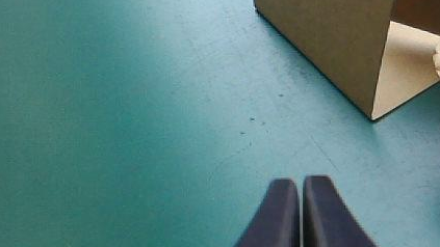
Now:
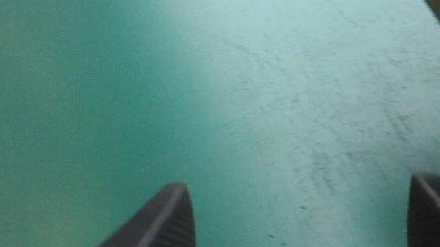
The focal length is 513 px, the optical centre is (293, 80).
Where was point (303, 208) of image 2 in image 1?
[281, 96]
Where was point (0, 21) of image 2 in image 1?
out of view
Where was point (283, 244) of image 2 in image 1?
[264, 123]
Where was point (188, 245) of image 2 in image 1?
on the gripper
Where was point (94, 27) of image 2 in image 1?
out of view
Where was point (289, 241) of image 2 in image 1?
[269, 120]
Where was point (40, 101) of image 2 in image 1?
[40, 42]
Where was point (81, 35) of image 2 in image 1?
out of view
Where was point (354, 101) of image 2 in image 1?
hidden
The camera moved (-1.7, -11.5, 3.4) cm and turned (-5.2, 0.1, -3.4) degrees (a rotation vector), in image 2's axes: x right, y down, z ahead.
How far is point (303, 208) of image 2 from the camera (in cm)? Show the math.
In image 1: (281, 96)
Lens distortion: small
Corrected for the turn = (281, 96) rotated by (5.2, -0.1, 3.4) degrees = (281, 49)
Shift in y = 49 - 208 = -159 px
Pixels from centre = 49 - 80 = -31 px
Depth = (focal length * move down - pixels from centre * move ahead) / shift = (513 * (-11.5) - (-31) * 3.4) / (-159) = (-5899.5 - (-105.4)) / (-159) = -5794.1 / (-159) = 36.4 cm
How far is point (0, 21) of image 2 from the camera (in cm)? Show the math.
In image 1: out of view, so can't triangulate
Depth by eye: about 54.0 cm
